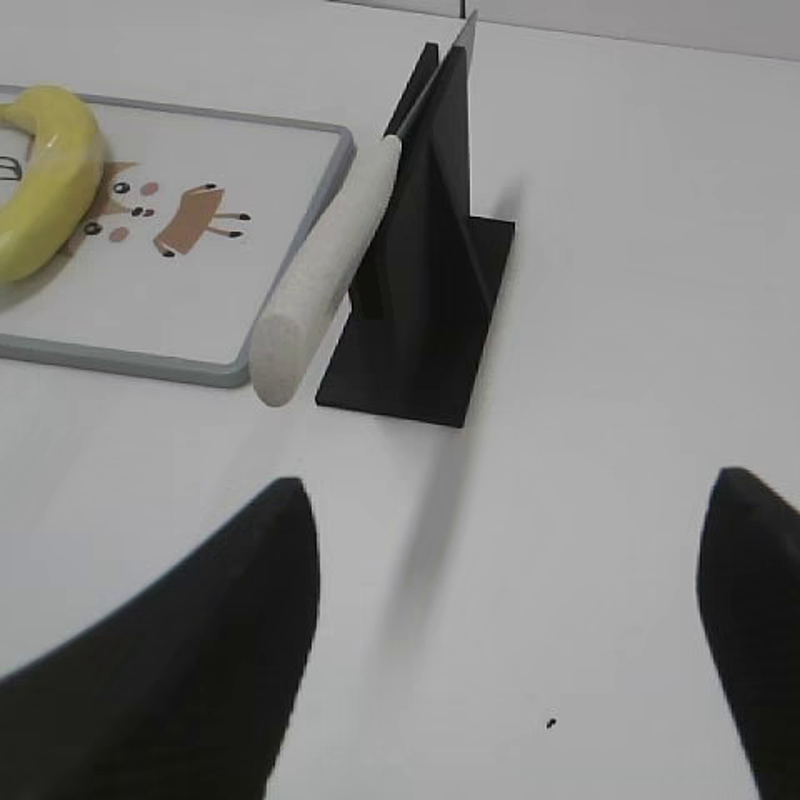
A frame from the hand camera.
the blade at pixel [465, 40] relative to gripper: left: 2.0 cm, up: 5.1 cm, forward: 38.3 cm
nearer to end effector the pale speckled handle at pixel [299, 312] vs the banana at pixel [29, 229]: the pale speckled handle
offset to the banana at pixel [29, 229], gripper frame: left: 25.5 cm, down: 4.2 cm, forward: 34.3 cm
